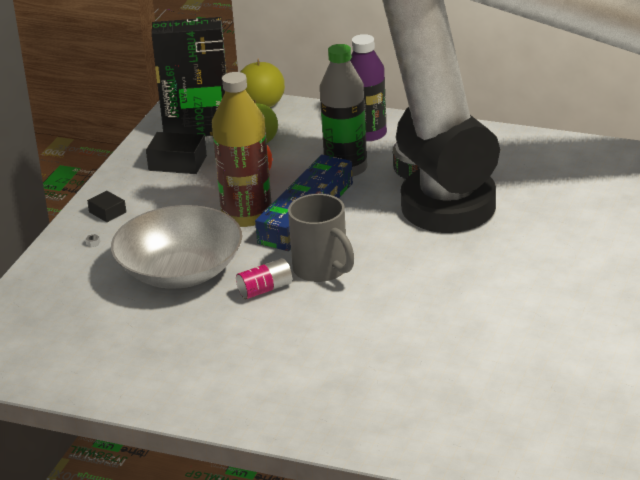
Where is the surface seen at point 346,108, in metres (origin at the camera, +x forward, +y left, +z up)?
(2.344, -0.035, 0.172)

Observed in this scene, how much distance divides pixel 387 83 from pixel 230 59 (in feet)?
5.03

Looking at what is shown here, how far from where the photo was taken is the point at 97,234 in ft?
7.60

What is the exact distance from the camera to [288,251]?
225.7cm

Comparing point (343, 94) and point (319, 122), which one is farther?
point (319, 122)

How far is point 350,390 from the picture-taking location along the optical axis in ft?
6.61

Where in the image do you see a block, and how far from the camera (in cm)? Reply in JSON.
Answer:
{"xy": [106, 206], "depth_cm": 233.5}

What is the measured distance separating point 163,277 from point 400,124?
370mm

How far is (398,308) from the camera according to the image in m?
2.14

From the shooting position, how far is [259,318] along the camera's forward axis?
2.14 meters

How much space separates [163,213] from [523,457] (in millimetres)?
618

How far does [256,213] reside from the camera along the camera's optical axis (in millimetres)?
2305

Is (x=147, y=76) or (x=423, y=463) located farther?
(x=147, y=76)

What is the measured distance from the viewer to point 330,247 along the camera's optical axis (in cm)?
217.4

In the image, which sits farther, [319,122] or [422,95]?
[319,122]

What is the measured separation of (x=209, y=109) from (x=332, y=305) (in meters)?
0.46

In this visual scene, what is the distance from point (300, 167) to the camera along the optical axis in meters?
2.43

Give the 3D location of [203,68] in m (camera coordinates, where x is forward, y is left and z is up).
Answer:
(2.457, 0.160, 0.235)
